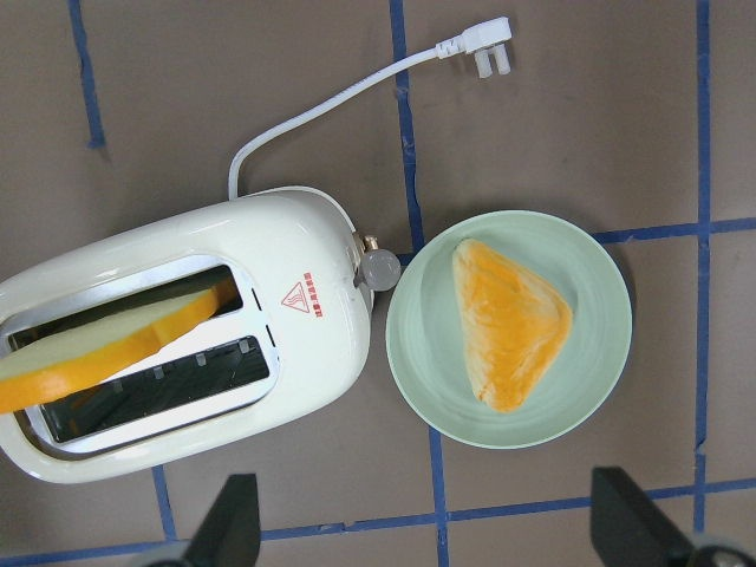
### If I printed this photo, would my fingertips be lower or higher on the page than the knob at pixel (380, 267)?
In the photo, the fingertips appear lower than the knob at pixel (380, 267).

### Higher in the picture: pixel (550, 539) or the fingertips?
In the picture, the fingertips appear higher than pixel (550, 539).

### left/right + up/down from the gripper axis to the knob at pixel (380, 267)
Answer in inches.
The in-plane displacement from the gripper axis to the knob at pixel (380, 267) amounts to 0.5 in to the left and 2.0 in up.

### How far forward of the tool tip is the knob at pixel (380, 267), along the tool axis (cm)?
Something like 15.6 cm.

